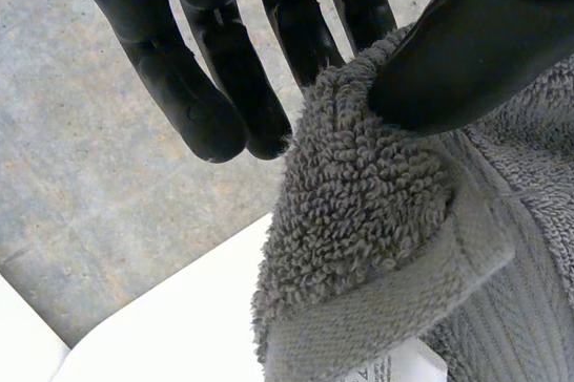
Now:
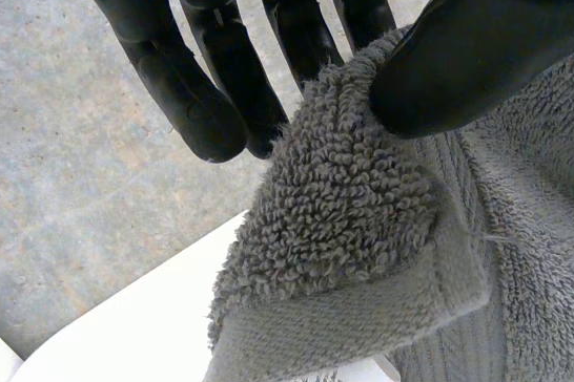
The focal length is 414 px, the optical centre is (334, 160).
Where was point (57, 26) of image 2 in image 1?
[101, 22]
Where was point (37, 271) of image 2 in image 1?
[82, 262]
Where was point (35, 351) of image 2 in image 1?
[80, 340]
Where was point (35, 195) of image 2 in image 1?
[80, 188]
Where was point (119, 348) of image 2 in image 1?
[164, 339]
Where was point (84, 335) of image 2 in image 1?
[128, 325]
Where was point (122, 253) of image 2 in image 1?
[162, 246]
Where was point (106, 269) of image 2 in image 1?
[147, 261]
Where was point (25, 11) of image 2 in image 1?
[72, 7]
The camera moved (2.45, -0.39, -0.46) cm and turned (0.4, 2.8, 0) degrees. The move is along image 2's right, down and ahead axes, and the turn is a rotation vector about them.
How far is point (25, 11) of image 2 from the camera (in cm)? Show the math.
Same point in image 1: (72, 7)
Lens distortion: small
Corrected for the turn = (72, 7) rotated by (-0.4, -2.8, 0) degrees = (43, 5)
Parallax in x = 43 - 25 = 18 px
Pixels from centre = 43 - 334 = -291 px
Depth = (focal length × move right - pixels from centre × move ahead) / parallax = (414 × 2.45 - (-291) × (-0.46)) / 18 = (1014.3 - 133.86) / 18 = 880.44 / 18 = 48.9 cm
